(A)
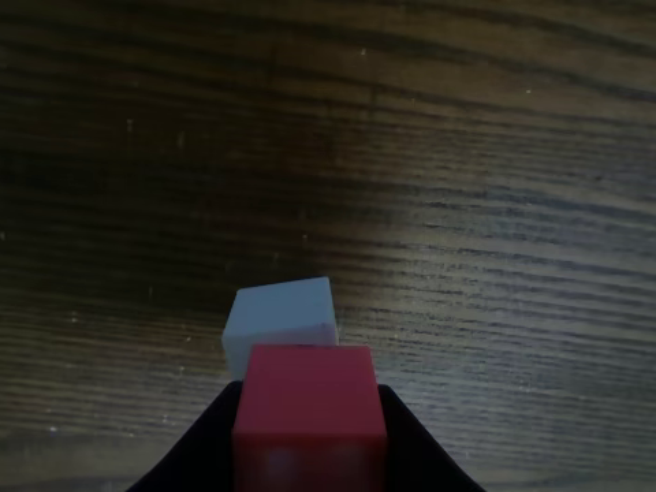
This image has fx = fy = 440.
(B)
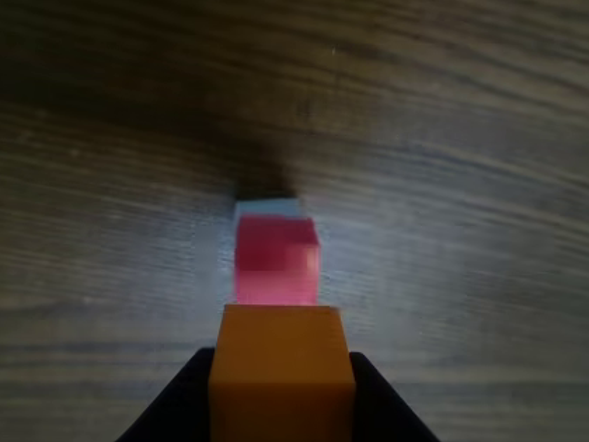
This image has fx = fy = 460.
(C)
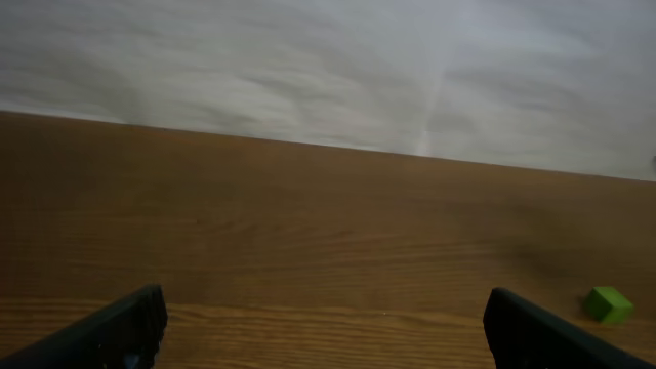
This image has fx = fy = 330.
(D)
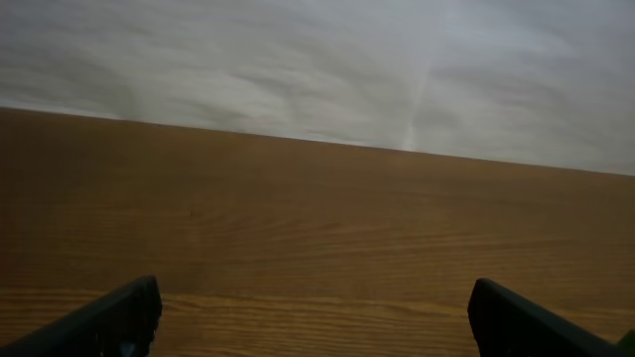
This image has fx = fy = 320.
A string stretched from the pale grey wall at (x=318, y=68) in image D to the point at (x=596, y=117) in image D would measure 59.6 centimetres.
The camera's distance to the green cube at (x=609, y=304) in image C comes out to 34.2 centimetres.
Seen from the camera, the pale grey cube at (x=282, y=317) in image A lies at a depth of 10.8 centimetres.
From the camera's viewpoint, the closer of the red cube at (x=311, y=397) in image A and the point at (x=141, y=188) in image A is the red cube at (x=311, y=397) in image A.
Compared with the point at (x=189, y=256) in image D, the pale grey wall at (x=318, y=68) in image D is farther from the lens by 25.2 centimetres.
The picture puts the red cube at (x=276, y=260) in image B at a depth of 13.8 centimetres.
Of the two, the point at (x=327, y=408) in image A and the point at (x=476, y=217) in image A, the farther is the point at (x=476, y=217) in image A.
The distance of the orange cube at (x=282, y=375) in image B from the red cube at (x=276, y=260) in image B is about 5.8 centimetres.
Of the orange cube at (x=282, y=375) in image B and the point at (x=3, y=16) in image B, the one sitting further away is the point at (x=3, y=16) in image B.
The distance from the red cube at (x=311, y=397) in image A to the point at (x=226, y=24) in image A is 8.5 centimetres.
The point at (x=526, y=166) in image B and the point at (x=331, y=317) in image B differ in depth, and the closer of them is the point at (x=331, y=317) in image B.
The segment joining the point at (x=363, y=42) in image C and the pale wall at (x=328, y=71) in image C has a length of 7.7 centimetres.
